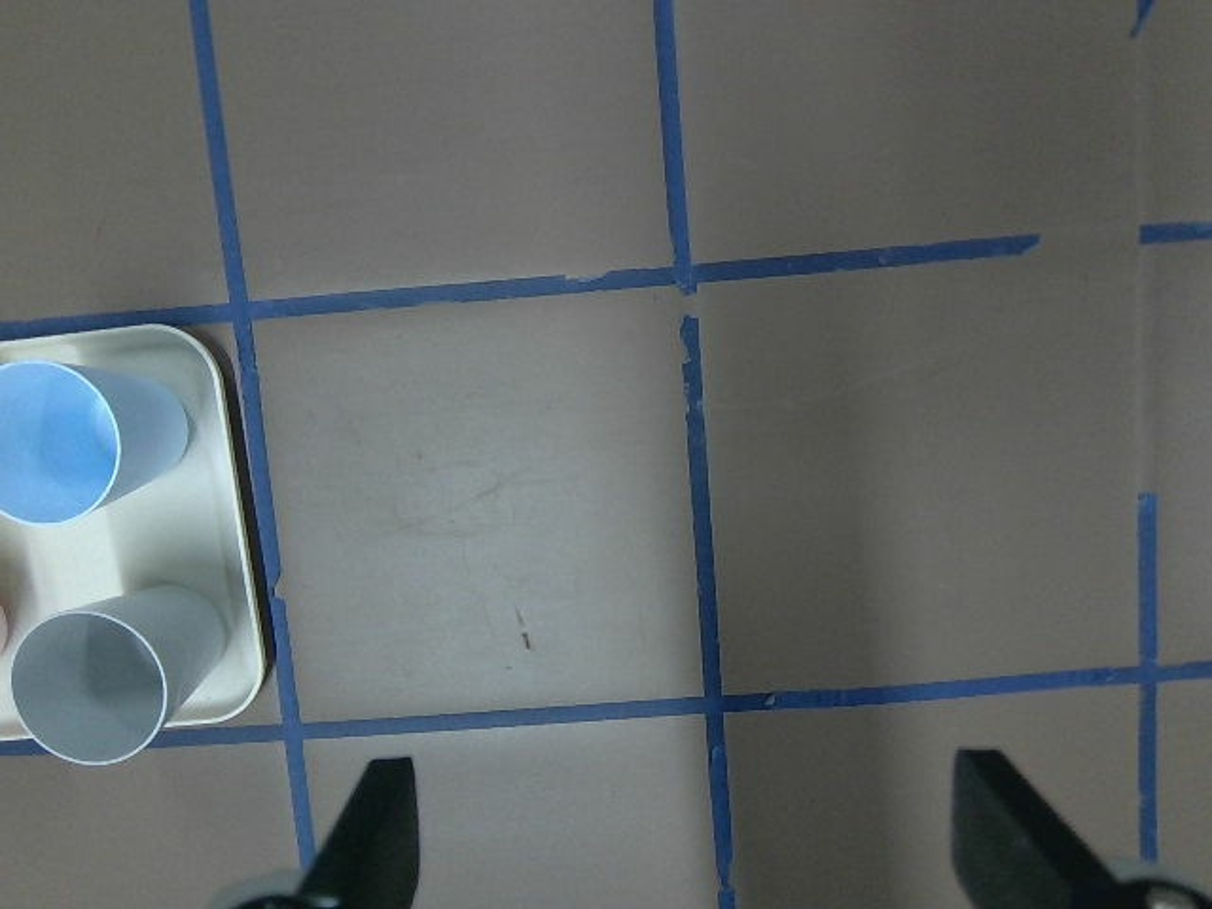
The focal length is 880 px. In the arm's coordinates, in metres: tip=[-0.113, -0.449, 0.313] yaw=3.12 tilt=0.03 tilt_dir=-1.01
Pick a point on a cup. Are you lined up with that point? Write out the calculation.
Cup: pixel (89, 434)
Going straight down, the gripper lands at: (649, 512)
Error right in the picture ≈ -0.304 m
Error up in the picture ≈ 0.049 m
Picture right, in the arm's axes = (cos(yaw), sin(yaw)) = (cos(3.12), sin(3.12)) = (-1.000, 0.022)
Picture up, in the arm's axes = (-sin(yaw), cos(yaw)) = (-0.022, -1.000)
Move = error right × picture right + error up × picture up = -0.304 × (-1.000, 0.022) + 0.049 × (-0.022, -1.000) = (0.303, -0.056) m
Target = tip + move = (-0.113, -0.449) + (0.303, -0.056) = (0.190, -0.505) m
Length of the move = √(0.303² + (-0.056)²) = 0.308 m
Lined up (within 0.02 m)? 0.308 ≥ 0.02, so no
